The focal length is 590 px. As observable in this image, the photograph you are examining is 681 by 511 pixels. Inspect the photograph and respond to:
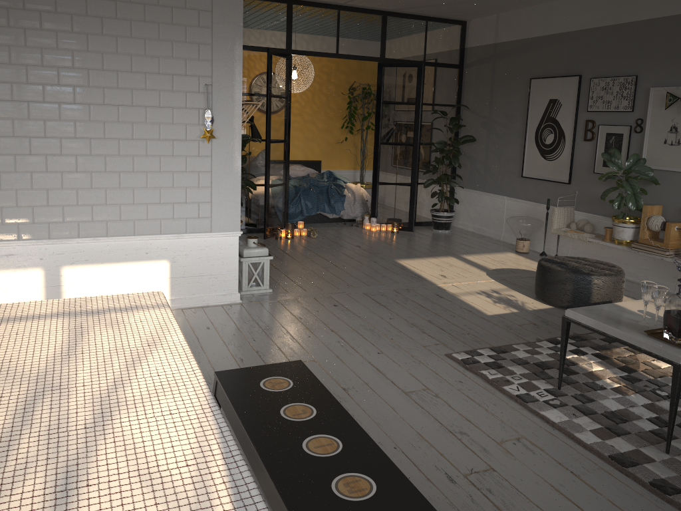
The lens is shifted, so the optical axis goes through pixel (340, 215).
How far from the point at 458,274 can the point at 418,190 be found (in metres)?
2.80

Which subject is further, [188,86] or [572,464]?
[188,86]

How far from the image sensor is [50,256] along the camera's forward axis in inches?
166

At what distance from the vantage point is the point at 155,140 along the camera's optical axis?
4.37m

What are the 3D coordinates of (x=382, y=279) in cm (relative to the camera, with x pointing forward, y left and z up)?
(572, -41, -63)

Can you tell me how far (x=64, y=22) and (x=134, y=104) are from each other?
0.68 m

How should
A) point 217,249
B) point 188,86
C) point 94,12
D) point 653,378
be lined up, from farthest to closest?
point 217,249, point 188,86, point 94,12, point 653,378

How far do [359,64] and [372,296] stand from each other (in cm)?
665

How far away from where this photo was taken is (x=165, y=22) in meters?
4.27

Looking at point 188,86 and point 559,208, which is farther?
point 559,208

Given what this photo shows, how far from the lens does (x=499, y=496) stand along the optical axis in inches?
96.4

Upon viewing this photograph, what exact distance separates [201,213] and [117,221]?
62cm

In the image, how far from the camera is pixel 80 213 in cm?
424

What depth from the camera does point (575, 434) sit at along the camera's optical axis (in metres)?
2.93

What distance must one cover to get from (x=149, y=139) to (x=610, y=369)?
3539mm

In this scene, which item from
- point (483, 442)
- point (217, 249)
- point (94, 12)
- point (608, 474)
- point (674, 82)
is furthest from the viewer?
point (674, 82)

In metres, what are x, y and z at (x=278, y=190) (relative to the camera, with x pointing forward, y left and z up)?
(7.58, 0.79, 0.32)

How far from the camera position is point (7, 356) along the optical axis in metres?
1.75

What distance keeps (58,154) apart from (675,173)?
5.39m

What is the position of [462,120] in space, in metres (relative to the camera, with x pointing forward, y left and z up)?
(7.95, -1.65, 1.28)

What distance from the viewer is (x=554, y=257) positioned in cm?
543

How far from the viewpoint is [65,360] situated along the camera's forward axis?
5.71ft

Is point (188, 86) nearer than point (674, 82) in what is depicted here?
Yes
